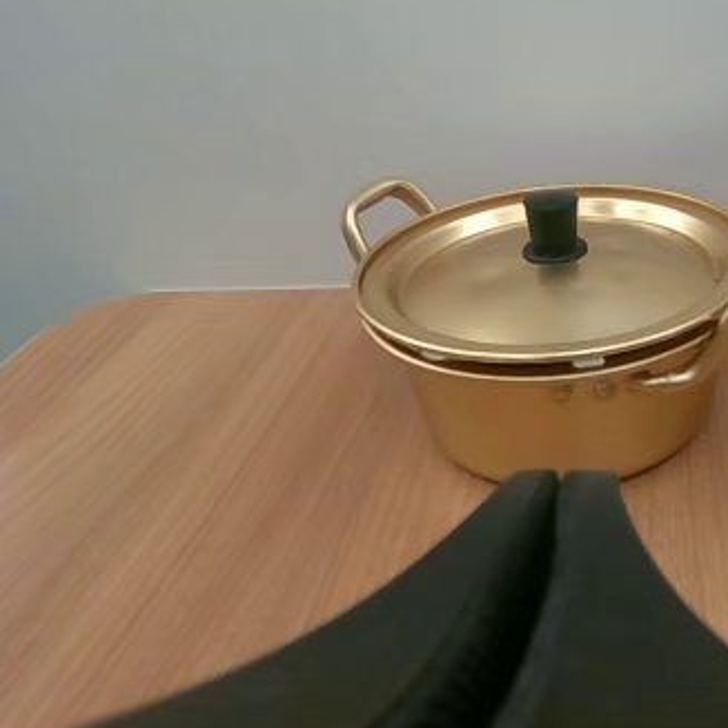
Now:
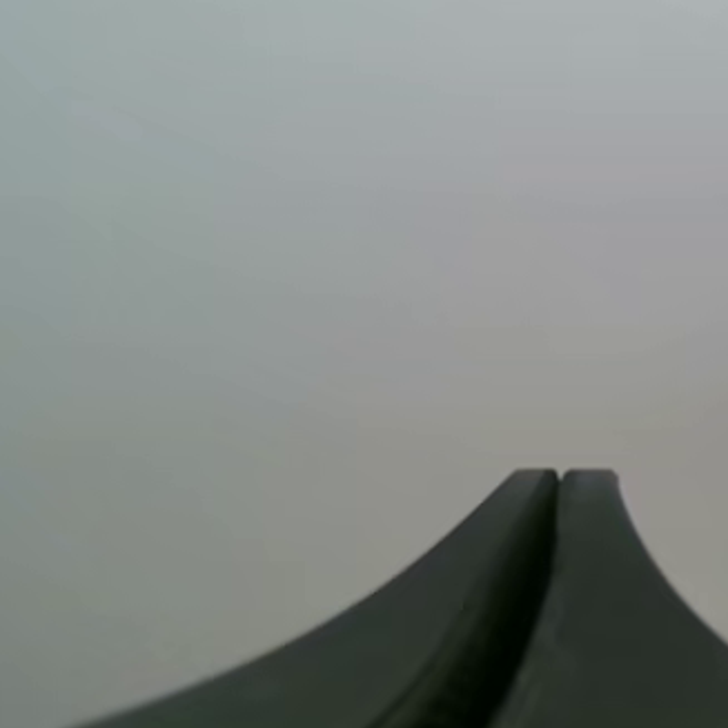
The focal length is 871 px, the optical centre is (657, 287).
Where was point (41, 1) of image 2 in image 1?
out of view
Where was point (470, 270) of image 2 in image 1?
out of view
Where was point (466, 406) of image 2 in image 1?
out of view
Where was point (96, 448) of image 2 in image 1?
out of view
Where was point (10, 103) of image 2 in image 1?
out of view
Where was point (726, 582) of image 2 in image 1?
out of view
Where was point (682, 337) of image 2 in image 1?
out of view
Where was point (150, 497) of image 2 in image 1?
out of view
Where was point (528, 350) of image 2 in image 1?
out of view
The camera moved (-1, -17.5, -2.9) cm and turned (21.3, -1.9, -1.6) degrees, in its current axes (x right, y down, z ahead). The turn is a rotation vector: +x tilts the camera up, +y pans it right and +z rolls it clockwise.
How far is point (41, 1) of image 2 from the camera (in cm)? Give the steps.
Same point in image 1: out of view, so can't triangulate
Depth by eye: about 45.8 cm
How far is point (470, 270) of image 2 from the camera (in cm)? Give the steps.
Same point in image 1: out of view, so can't triangulate
Depth by eye: about 47.0 cm
